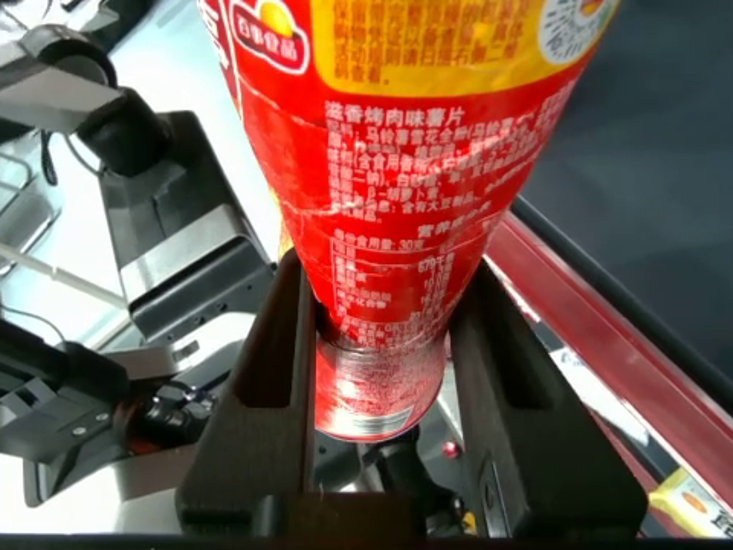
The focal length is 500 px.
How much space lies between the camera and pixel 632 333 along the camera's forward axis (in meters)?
0.231

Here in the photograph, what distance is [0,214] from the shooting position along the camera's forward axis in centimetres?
261.7

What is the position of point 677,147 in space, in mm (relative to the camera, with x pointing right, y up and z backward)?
(155, 64, -257)

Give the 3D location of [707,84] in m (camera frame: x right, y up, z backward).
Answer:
(0.174, 0.097, -0.262)

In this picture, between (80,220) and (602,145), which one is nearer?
(602,145)

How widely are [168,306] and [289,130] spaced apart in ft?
1.506

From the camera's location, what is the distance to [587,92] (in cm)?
29.0

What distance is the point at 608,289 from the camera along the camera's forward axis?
0.244m

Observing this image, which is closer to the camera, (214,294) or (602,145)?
(602,145)

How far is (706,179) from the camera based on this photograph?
24.6 cm

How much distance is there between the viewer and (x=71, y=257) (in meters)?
2.181

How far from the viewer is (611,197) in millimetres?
261

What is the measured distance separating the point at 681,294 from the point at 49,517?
1.434ft

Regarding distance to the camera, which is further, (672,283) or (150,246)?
(150,246)

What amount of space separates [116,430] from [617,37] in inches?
17.02

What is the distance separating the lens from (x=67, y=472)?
1.219ft

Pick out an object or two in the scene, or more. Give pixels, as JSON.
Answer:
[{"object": "red chips canister", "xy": [410, 170]}]

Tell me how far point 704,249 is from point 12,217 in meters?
3.126
